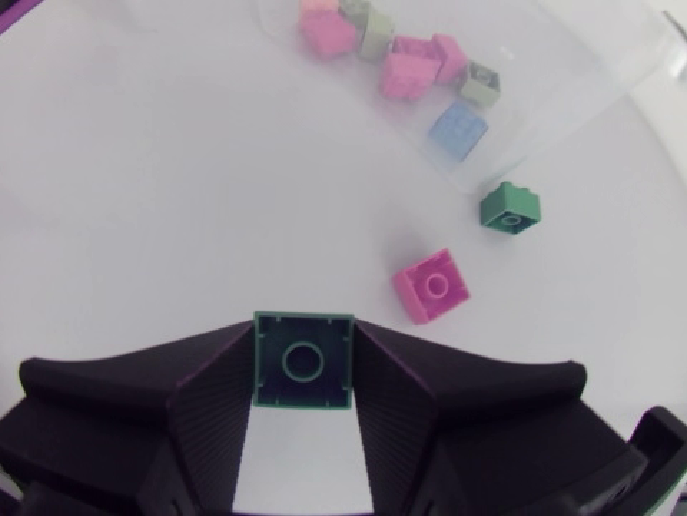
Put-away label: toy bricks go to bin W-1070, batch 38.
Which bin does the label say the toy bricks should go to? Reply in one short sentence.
The toy bricks should go to bin W-1070.
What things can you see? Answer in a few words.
Toy bricks, a clear container, black gripper fingers, a white surface.
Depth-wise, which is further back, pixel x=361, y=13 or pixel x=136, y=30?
pixel x=136, y=30
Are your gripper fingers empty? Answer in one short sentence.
No, they are holding a brick.
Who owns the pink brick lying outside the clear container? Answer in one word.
Unknown
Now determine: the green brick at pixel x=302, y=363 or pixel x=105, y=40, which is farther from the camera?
pixel x=105, y=40
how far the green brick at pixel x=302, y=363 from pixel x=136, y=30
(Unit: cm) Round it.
34 cm
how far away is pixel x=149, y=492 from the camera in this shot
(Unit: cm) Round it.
3 cm
